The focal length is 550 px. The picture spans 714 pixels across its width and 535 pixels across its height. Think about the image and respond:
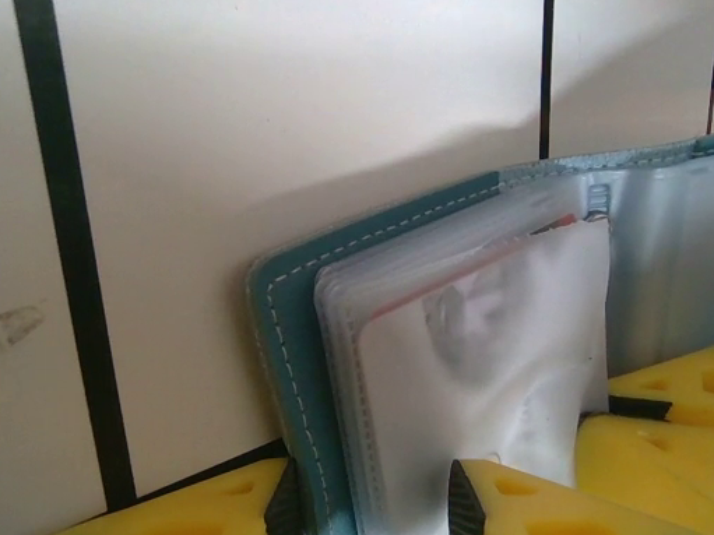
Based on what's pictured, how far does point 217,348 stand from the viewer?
8.1cm

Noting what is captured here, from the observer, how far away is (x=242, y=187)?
8.0 cm

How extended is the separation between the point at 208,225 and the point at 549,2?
0.300 ft

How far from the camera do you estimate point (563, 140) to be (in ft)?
0.43

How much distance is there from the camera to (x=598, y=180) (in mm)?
117

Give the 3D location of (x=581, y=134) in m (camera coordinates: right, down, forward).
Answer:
(0.055, -0.033, 0.135)

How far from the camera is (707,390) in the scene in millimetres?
116

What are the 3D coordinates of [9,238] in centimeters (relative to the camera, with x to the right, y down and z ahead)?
(-3.9, -0.3, 6.3)

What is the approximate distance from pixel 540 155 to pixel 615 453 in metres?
0.07

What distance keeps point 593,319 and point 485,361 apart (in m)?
0.03

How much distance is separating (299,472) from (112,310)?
0.04 metres

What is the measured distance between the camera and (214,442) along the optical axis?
8.3cm

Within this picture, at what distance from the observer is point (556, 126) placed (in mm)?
128

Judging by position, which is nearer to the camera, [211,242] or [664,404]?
[211,242]

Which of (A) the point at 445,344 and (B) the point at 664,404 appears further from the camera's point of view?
(B) the point at 664,404

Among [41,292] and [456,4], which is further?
[456,4]

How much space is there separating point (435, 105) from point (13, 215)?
7.0 centimetres

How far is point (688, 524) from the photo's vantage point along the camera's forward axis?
0.09 meters

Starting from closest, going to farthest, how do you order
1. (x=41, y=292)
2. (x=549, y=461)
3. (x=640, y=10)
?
(x=41, y=292)
(x=549, y=461)
(x=640, y=10)

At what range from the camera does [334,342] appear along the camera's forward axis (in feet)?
0.27

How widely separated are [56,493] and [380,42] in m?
0.08

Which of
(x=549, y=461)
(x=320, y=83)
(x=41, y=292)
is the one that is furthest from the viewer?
(x=549, y=461)

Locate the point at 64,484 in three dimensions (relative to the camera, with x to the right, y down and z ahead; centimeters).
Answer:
(-3.8, 2.8, 7.0)
